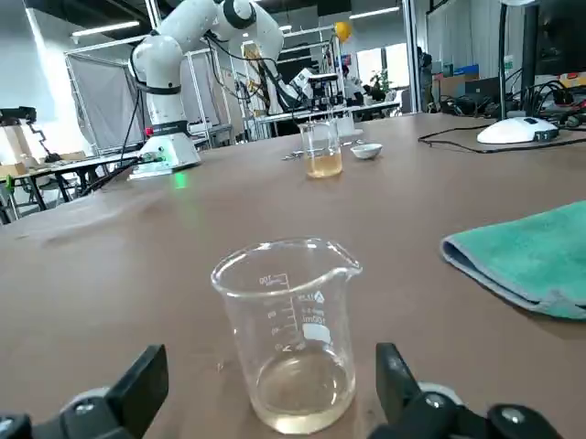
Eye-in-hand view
Which way is the green cloth at (x=529, y=260) from the hand, and how far along each of the hand's axes? The green cloth at (x=529, y=260) is 16.7 centimeters right, 1.9 centimeters up and 8.4 centimeters forward.
